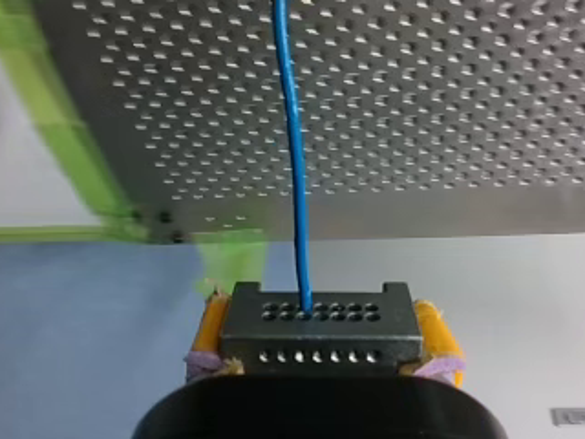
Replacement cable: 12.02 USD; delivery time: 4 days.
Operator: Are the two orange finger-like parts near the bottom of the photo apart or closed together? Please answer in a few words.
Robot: Apart, on either side
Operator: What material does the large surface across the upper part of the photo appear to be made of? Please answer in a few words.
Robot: Grey metal
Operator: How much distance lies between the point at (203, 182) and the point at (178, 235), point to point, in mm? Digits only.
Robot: 85
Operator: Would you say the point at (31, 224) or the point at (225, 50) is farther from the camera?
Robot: point at (31, 224)
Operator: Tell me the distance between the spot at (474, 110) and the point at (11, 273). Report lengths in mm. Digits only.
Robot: 570
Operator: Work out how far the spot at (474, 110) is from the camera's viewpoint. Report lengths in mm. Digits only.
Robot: 396
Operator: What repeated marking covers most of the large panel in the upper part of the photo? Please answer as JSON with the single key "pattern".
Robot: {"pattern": "rows of small dots"}
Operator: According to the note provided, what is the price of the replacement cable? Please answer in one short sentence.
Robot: The replacement cable costs 12.02 USD.
